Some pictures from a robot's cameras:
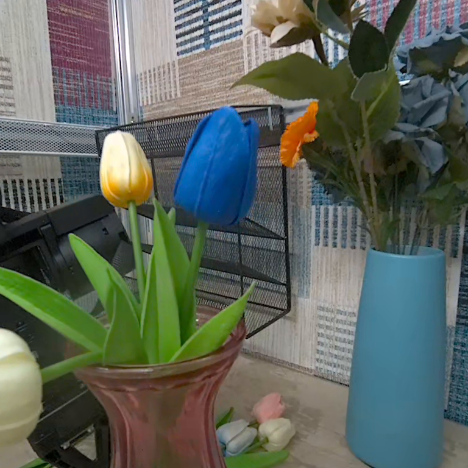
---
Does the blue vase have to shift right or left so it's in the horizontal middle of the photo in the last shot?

left

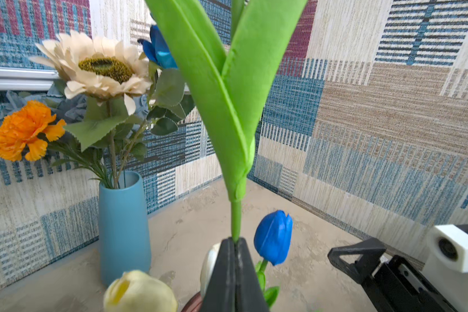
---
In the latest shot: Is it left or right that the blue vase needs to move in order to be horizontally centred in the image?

right

